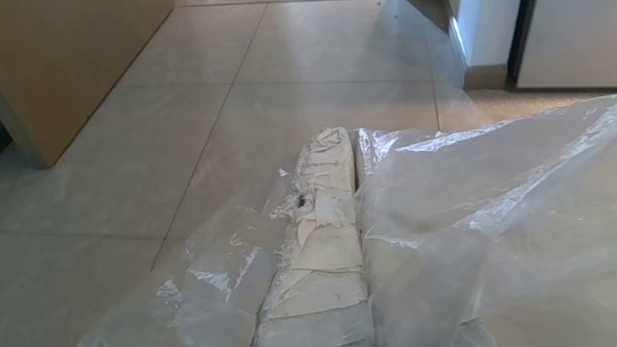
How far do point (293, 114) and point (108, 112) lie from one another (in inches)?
22.42

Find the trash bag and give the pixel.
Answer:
(564, 233)

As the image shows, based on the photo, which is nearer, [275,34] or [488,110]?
[488,110]

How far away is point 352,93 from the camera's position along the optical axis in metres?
1.341

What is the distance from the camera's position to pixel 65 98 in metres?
1.262

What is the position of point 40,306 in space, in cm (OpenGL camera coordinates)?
(-52.6, -26.0, -90.3)

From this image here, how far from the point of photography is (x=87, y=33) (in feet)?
4.444

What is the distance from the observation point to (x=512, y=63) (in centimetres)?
123.3

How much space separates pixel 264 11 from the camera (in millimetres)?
1828

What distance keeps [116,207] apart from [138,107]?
42.6 cm

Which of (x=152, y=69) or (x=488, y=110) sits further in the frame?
(x=152, y=69)

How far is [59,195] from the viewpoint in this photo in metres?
1.132

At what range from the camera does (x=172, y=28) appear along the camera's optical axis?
1794 mm

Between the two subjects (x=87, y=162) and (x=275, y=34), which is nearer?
(x=87, y=162)

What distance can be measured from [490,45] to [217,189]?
807 mm

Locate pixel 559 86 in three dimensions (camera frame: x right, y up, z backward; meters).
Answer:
(0.676, 0.235, -1.230)

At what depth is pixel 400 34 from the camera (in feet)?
5.181

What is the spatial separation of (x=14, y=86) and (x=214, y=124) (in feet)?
1.586
